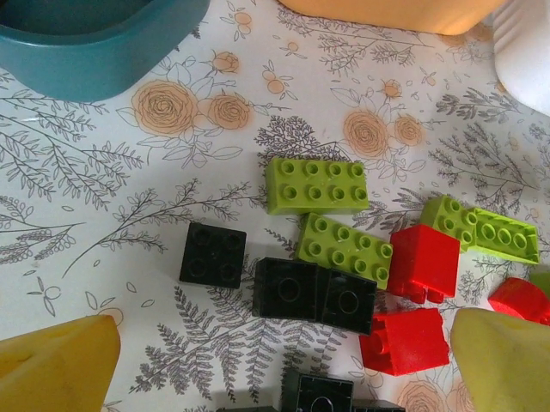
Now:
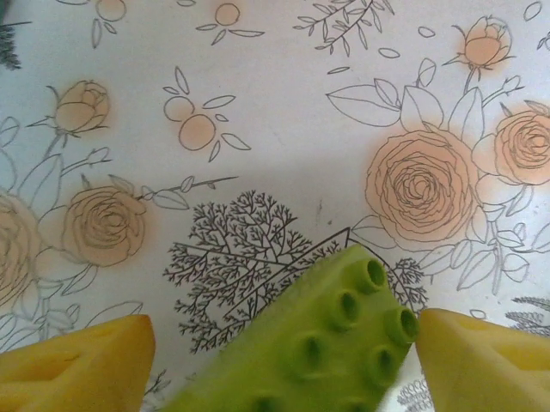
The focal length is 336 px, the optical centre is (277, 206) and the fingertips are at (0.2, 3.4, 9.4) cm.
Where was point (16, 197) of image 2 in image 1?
[189, 89]
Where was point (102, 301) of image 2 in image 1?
[223, 143]
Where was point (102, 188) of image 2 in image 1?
[230, 96]
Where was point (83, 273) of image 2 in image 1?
[216, 129]
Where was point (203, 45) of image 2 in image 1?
[281, 55]
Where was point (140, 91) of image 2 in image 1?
[253, 63]
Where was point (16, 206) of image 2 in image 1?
[188, 92]
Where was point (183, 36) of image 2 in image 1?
[273, 49]
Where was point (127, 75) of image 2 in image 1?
[248, 55]
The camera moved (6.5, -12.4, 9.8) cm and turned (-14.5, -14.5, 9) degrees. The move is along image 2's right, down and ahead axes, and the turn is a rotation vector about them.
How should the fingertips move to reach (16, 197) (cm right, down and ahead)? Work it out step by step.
Same point in image 1: (189, 89)
Lens distortion: small
Without the rotation = (189, 89) rotated by (14.5, 14.5, -9) degrees = (245, 0)
Parallax in x = 245 - 16 = 229 px
Pixels from centre = 245 - 277 = -32 px
Depth = (focal length · move right - pixels from centre · move ahead) / parallax = (336 · 6.5 - (-32) · 9.8) / 229 = (2184 - (-313.6)) / 229 = 2497.6 / 229 = 10.9 cm
Right of the camera = (x - centre x) · depth / focal length = (16 - 277) · 10.9 / 336 = -8.5 cm
Down from the camera = (y - centre y) · depth / focal length = (197 - 206) · 10.9 / 336 = -0.3 cm
Offset = (right, down, depth) - fingertips = (-8.5, -0.3, 10.9) - (0.2, 3.4, 9.4) = (-8.7, -3.7, 1.5) cm
If I closed now, would that point be between the fingertips? no
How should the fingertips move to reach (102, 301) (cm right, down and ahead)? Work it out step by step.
Same point in image 1: (223, 143)
Lens distortion: small
Without the rotation = (223, 143) rotated by (14.5, 14.5, -9) degrees = (291, 53)
Parallax in y = 53 - 301 = -248 px
Pixels from centre = 53 - 206 = -153 px
Depth = (focal length · move down - pixels from centre · move ahead) / parallax = (336 · (-12.4) - (-153) · 9.8) / (-248) = (-4166.4 - (-1499.4)) / (-248) = -2667 / (-248) = 10.8 cm
Right of the camera = (x - centre x) · depth / focal length = (102 - 277) · 10.8 / 336 = -5.6 cm
Down from the camera = (y - centre y) · depth / focal length = (301 - 206) · 10.8 / 336 = 3.1 cm
Offset = (right, down, depth) - fingertips = (-5.6, 3.1, 10.8) - (0.2, 3.4, 9.4) = (-5.8, -0.3, 1.4) cm
If I closed now, would that point be between the fingertips? no
